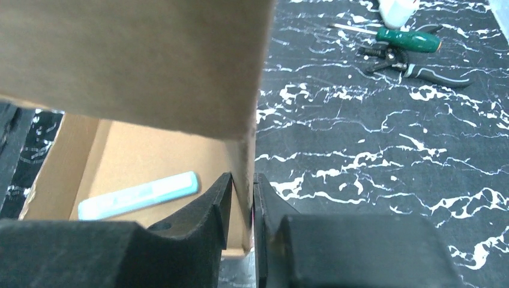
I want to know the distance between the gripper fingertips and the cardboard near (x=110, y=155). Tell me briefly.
About 22.0 centimetres.
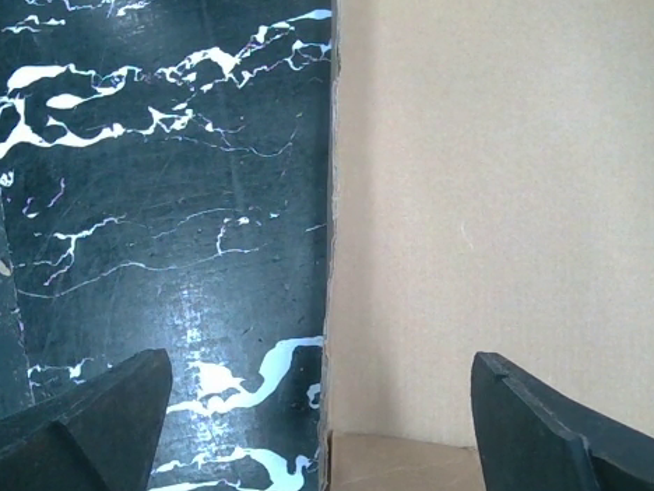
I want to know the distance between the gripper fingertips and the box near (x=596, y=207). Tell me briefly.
About 17.5 centimetres.
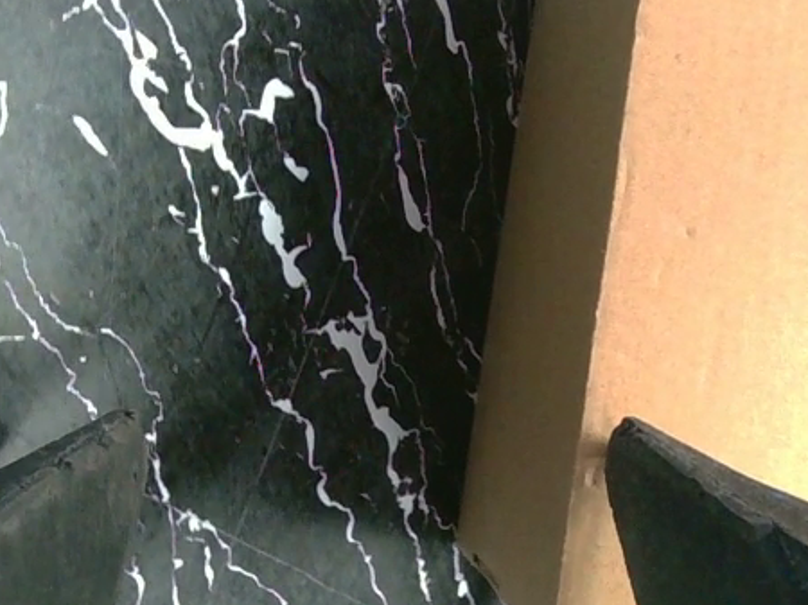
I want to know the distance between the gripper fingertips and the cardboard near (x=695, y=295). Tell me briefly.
About 8.2 centimetres.
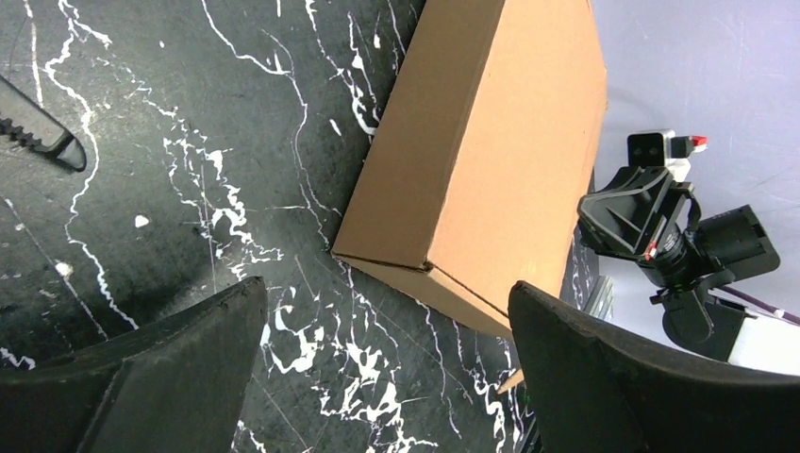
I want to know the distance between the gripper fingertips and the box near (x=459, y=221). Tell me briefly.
About 5.8 centimetres.
